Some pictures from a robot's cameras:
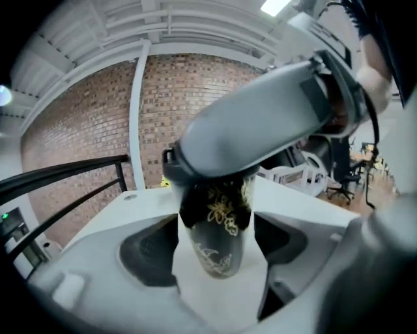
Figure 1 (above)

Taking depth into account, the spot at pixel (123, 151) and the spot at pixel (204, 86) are 49.2 in apart.
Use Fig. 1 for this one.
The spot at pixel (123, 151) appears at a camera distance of 36.0 in.
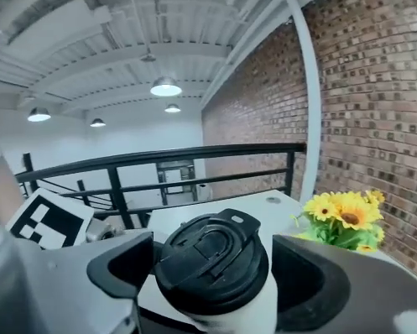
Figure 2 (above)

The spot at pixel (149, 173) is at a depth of 196.6 in.
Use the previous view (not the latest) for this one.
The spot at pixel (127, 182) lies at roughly 38.1 in from the camera.
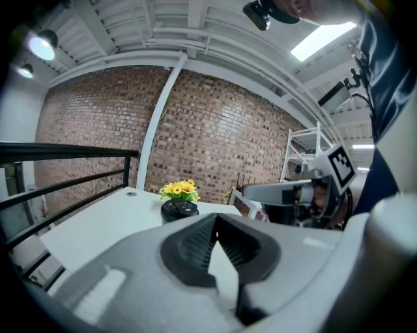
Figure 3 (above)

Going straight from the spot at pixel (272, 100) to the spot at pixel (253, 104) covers 18.9 in.
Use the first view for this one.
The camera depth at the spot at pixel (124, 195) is 15.3 in.
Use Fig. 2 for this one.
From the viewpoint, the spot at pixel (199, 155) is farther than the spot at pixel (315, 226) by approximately 25.0 in.
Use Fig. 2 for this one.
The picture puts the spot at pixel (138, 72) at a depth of 103.5 in.
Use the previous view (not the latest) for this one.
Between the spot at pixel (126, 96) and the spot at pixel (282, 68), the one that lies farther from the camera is the spot at pixel (126, 96).
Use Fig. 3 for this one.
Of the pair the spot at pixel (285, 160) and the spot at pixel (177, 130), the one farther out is the spot at pixel (285, 160).
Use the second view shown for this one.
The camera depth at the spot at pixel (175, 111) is 163.1 in.
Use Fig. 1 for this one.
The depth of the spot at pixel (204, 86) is 40.6 in.
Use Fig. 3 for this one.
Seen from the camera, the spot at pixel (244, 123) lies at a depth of 52.6 in.
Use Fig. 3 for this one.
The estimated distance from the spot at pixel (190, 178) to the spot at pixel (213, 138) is 24.1 in.
